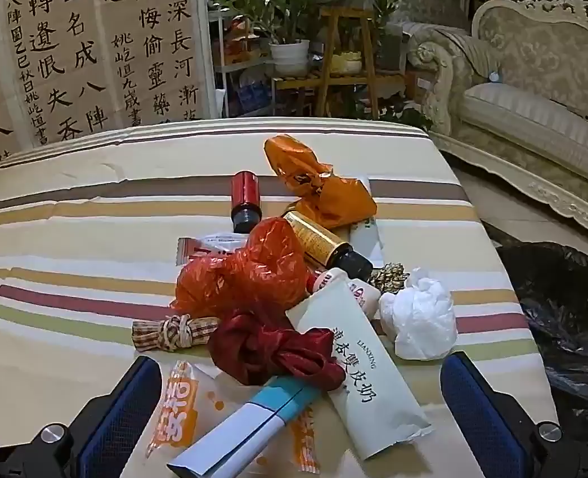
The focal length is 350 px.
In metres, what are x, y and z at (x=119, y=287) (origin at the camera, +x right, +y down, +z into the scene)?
(-0.121, 0.032, 0.216)

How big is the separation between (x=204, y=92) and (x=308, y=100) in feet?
1.486

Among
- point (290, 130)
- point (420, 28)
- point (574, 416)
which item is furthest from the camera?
point (420, 28)

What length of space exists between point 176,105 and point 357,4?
42.39 inches

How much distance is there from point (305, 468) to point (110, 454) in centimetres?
9.1

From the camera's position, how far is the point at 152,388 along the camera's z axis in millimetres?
97

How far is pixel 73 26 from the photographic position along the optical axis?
0.664 m

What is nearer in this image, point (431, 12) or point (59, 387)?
point (59, 387)

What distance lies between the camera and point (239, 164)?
349mm

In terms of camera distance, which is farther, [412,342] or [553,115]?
[553,115]

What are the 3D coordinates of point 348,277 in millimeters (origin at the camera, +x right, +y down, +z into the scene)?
(32, 22, 198)

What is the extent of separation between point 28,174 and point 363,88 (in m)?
1.269

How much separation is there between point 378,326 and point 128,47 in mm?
1034

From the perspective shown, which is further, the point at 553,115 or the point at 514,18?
the point at 514,18

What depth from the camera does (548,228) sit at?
4.088ft

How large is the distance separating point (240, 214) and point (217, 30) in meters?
1.266

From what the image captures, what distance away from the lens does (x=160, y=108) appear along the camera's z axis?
995 mm

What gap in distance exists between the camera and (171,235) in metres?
0.259

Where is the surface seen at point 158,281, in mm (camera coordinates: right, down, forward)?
(-92, 28, 221)

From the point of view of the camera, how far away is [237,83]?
4.533ft

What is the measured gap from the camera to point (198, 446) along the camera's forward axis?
0.328 feet

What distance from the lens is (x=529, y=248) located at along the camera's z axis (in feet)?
1.154

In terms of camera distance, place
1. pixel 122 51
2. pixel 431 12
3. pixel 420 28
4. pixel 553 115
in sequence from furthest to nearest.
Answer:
pixel 431 12
pixel 420 28
pixel 553 115
pixel 122 51
